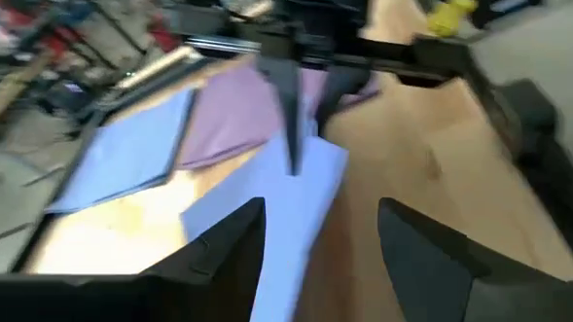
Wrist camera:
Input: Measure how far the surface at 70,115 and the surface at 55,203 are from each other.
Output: 3740 millimeters
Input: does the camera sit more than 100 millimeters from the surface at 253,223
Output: no
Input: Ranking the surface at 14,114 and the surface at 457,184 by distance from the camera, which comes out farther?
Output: the surface at 14,114
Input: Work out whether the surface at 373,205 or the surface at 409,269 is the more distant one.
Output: the surface at 373,205
